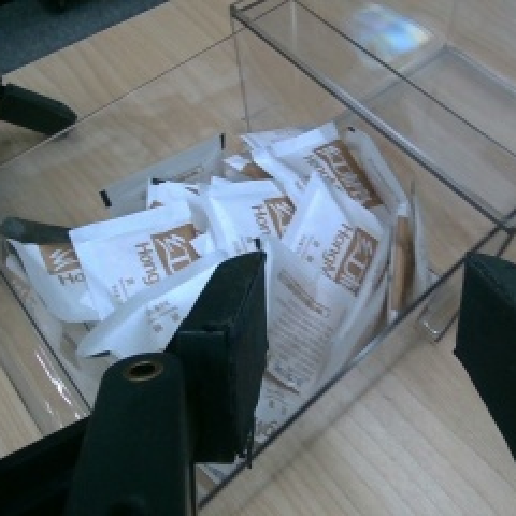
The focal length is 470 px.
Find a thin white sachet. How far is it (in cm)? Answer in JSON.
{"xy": [132, 248], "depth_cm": 19.5}
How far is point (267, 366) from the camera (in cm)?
17.4
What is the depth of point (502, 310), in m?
0.08
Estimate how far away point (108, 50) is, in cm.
35.2
